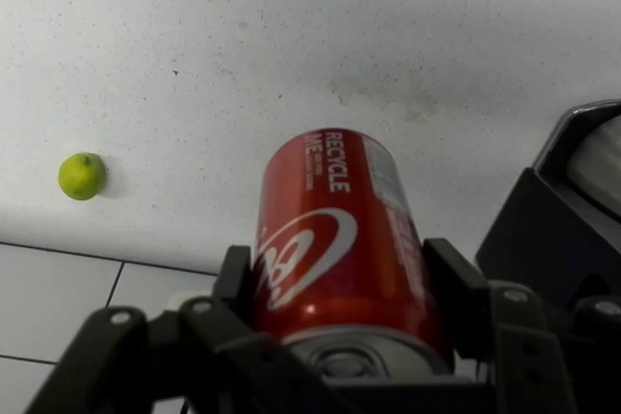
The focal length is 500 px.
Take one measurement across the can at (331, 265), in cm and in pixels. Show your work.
True size ~ 5.2 cm
Edge pixels: (256, 288), (417, 239)
Size in the image = sqrt((417 - 256)**2 + (288 - 239)**2) = 168 px
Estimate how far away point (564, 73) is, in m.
0.58
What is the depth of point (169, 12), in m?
0.57
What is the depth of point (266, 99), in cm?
62.1
